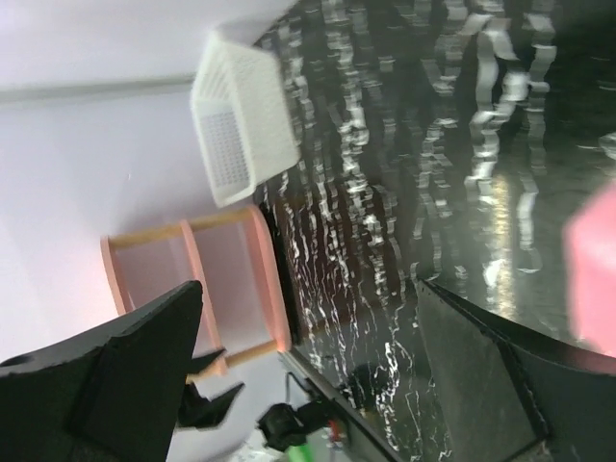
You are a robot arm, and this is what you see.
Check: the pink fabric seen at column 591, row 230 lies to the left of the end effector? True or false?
False.
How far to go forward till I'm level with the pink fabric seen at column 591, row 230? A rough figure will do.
About 0.09 metres.
